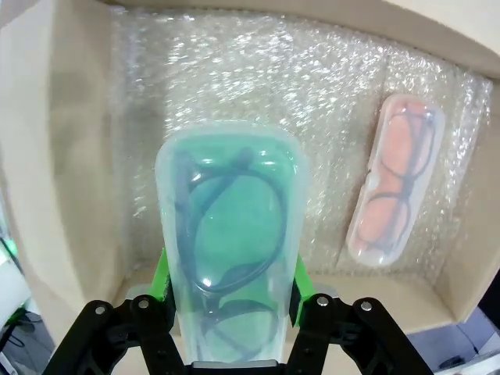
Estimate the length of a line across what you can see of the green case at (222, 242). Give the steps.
Real span ≈ 5.4 cm
Edge pixels: (164, 242), (298, 242)
Span in the image = 298 - 164 = 134 px
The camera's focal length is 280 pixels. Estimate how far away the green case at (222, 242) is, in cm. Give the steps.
Distance from the camera = focal length × real span / span in the image = 280 × 5.4 / 134 = 11.3 cm
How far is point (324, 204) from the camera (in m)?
0.26
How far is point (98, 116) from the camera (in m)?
0.18
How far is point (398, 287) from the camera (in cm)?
26.8
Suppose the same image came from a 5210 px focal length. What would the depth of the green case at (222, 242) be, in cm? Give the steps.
Distance from the camera = focal length × real span / span in the image = 5210 × 5.4 / 134 = 210.0 cm
